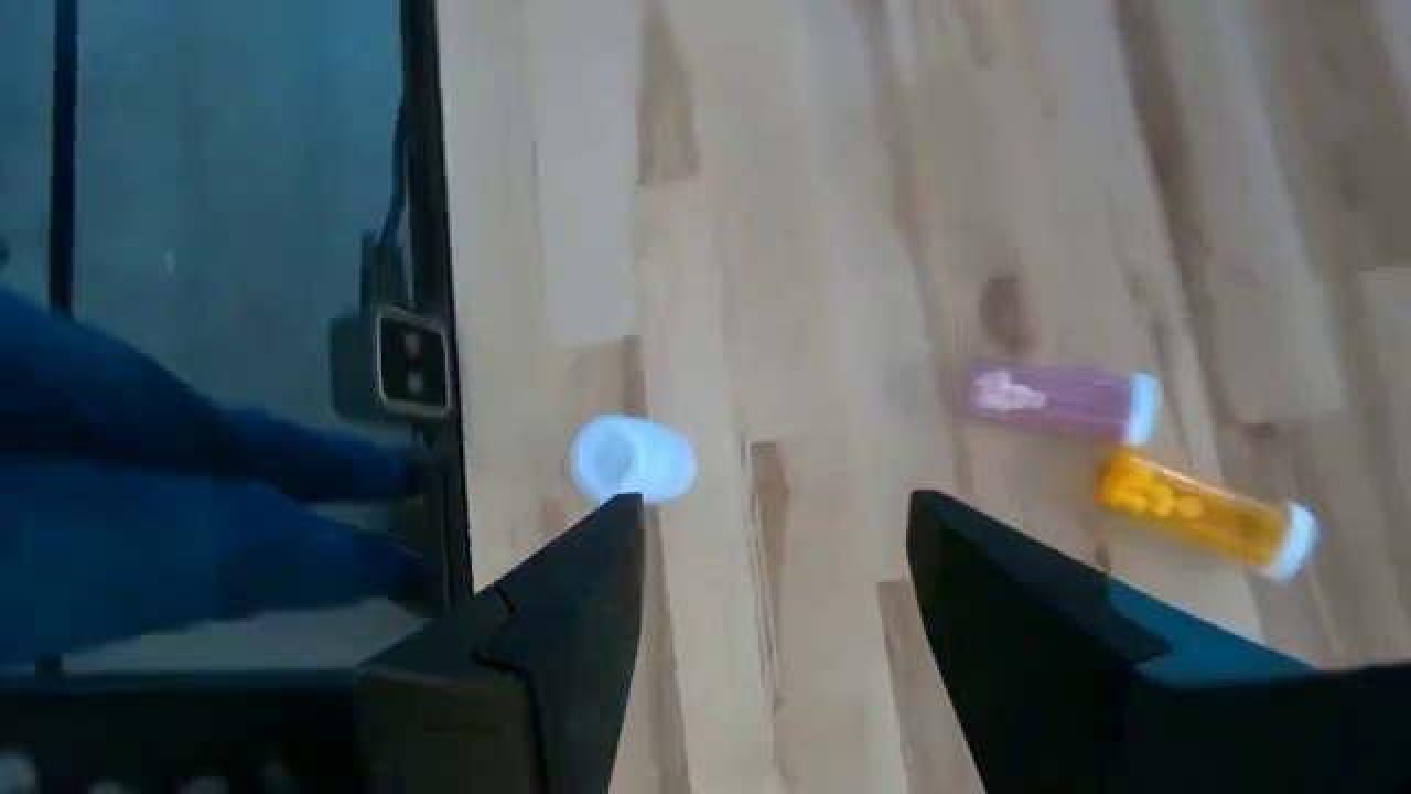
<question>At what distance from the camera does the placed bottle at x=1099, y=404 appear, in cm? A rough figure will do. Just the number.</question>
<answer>28</answer>
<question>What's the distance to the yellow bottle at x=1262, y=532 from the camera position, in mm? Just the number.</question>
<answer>250</answer>
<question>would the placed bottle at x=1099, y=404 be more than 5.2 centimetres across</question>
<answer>no</answer>
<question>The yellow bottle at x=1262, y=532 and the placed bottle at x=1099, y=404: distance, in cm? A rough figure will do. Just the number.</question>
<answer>7</answer>
